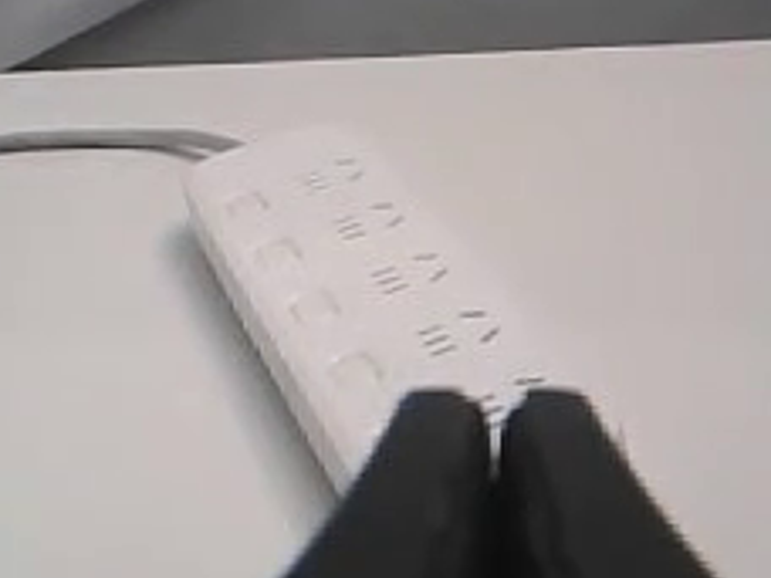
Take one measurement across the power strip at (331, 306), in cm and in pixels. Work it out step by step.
Actual size ≈ 7.5 cm
Endpoints: (257, 347), (455, 238)
Apparent size = sqrt((455 - 257)^2 + (347 - 238)^2) = 226 px
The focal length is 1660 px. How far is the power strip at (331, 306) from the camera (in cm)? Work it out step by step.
Distance from the camera = focal length * actual size / apparent size = 1660 * 7.5 / 226 = 55.1 cm
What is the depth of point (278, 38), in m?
1.08
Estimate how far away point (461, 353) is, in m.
0.48
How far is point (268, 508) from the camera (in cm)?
46.9
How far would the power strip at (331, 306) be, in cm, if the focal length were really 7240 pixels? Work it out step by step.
Distance from the camera = focal length * actual size / apparent size = 7240 * 7.5 / 226 = 240.3 cm
